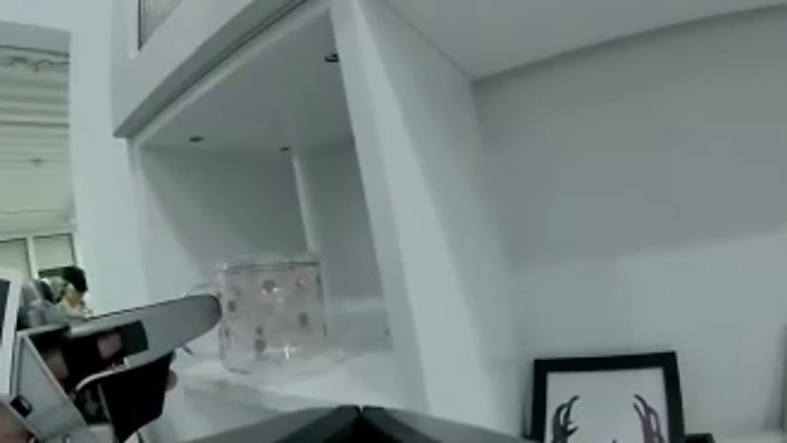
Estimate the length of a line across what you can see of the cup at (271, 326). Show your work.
Actual size ≈ 8.1 cm
Opposite edges: (266, 261), (275, 365)
Size in the image = sqrt((275 - 266)^2 + (365 - 261)^2) = 104 px
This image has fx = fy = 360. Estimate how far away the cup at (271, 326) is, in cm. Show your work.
Depth = focal length * actual size / size in the image = 360 * 8.1 / 104 = 28.0 cm
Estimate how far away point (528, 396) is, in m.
0.358
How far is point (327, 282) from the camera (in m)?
0.513
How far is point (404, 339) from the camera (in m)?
0.182
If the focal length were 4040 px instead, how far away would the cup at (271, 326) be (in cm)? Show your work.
Depth = focal length * actual size / size in the image = 4040 * 8.1 / 104 = 314.7 cm
